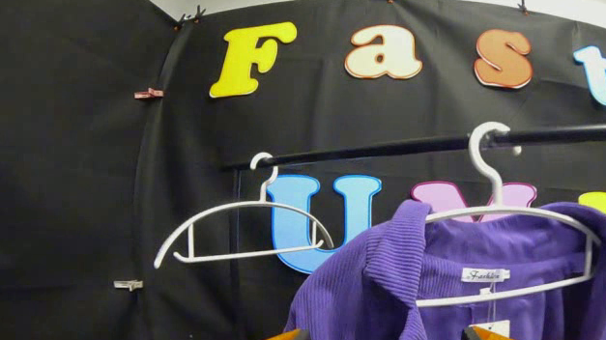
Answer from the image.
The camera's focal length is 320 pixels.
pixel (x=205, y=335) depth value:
36 in
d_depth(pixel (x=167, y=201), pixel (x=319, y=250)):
7 in
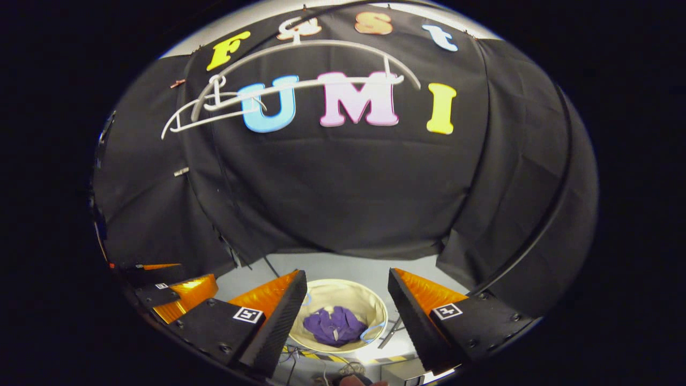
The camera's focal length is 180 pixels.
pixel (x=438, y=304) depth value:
3 in
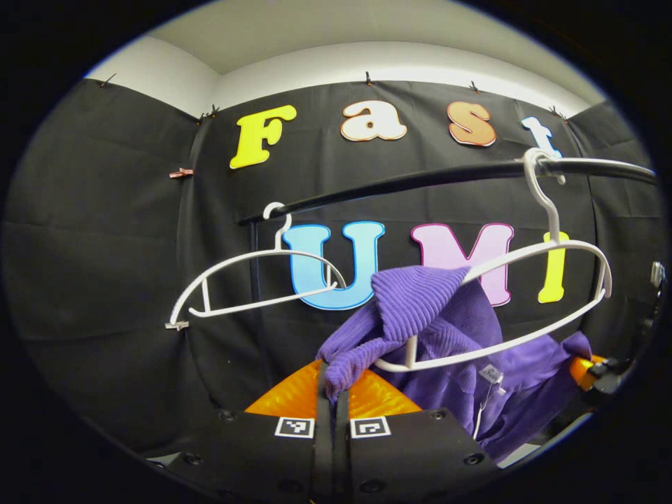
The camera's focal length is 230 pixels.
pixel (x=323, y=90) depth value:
28 in
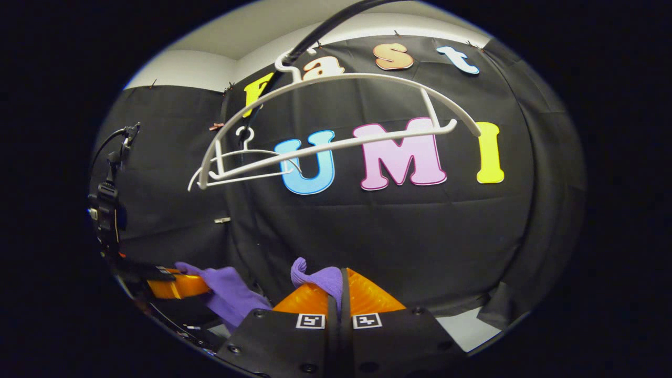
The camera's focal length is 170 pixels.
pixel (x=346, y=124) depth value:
26 in
